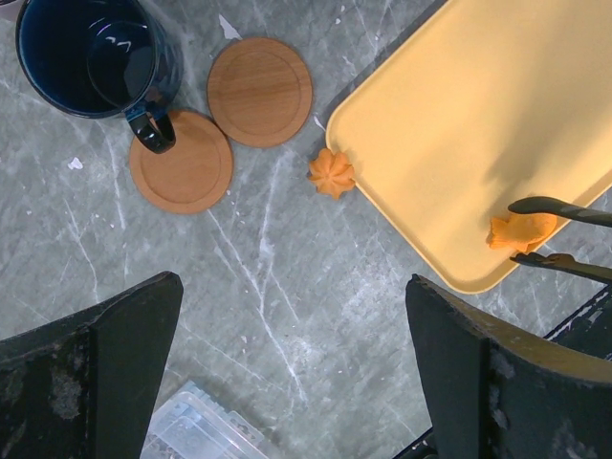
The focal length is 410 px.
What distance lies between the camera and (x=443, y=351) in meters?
0.108

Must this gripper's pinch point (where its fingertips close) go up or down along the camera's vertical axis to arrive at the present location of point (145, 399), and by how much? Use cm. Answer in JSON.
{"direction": "down", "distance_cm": 3.0}

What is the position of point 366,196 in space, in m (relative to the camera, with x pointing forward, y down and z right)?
(0.363, -0.029, 0.053)

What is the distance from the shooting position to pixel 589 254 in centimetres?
39.9

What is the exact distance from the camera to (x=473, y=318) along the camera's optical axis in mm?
98

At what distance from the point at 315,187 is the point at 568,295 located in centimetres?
27.6

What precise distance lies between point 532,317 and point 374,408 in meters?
0.185

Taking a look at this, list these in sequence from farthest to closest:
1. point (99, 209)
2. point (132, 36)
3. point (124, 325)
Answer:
point (99, 209) → point (132, 36) → point (124, 325)

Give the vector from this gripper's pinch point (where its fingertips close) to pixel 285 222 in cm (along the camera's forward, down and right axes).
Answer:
(23.3, -2.5, -1.3)

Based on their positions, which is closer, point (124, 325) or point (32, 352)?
point (32, 352)

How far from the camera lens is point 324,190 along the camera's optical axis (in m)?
0.362

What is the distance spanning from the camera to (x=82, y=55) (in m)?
0.330

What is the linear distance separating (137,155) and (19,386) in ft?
1.052

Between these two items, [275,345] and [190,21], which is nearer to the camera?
[190,21]

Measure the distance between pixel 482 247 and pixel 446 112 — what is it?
0.430 feet

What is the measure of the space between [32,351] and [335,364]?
366 millimetres

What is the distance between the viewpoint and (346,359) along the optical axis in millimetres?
414

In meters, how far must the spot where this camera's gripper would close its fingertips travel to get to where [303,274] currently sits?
0.246

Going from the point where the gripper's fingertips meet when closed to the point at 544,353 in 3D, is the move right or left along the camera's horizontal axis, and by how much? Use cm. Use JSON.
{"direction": "right", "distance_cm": 5.1}

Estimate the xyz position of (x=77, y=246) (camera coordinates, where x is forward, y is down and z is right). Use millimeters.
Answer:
(380, 16, -211)

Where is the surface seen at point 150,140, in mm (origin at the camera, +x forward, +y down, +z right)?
(289, -63, -109)

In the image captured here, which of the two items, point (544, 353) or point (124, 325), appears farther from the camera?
point (124, 325)

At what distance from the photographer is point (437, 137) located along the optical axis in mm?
368

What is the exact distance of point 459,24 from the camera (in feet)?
1.141

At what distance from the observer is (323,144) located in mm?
368

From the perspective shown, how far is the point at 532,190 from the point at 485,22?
0.155 metres

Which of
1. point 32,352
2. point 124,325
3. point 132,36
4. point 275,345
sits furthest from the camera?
point 275,345
